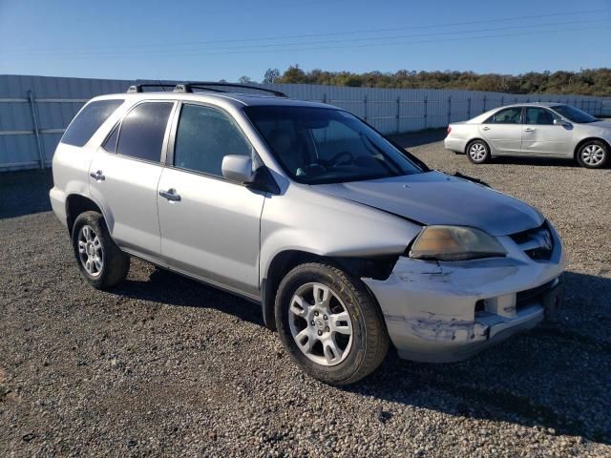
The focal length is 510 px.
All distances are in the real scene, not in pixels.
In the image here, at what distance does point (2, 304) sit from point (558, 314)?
4.76 m

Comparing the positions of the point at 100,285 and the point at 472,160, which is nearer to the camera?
the point at 100,285

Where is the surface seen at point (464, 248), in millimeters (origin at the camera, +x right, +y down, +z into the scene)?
(877, 108, 2828)

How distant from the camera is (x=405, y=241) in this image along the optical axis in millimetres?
2809

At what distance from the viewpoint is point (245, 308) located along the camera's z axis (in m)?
4.44

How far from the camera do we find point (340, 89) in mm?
21297

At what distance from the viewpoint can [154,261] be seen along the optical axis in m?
4.28

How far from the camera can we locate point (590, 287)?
15.1 feet

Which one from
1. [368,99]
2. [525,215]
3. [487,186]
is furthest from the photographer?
[368,99]

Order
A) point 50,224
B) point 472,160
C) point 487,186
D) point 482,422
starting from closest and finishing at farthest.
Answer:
point 482,422
point 487,186
point 50,224
point 472,160

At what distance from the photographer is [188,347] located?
3.72 metres

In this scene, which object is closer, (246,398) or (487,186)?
(246,398)

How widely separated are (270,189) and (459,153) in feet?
38.4

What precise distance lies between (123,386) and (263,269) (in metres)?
1.14

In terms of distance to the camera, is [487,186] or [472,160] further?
[472,160]

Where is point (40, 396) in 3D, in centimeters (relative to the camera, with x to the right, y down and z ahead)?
(-162, 102, 313)

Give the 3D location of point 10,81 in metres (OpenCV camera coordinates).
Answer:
(-7.29, -3.65, 12.69)

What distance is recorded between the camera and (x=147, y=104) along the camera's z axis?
445 centimetres

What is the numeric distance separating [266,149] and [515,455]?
2.33 m

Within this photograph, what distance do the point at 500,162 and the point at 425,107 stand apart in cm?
1436

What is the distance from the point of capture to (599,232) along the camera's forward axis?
21.2ft

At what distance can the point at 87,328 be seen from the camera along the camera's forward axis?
407 centimetres

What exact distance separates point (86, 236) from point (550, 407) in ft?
13.4
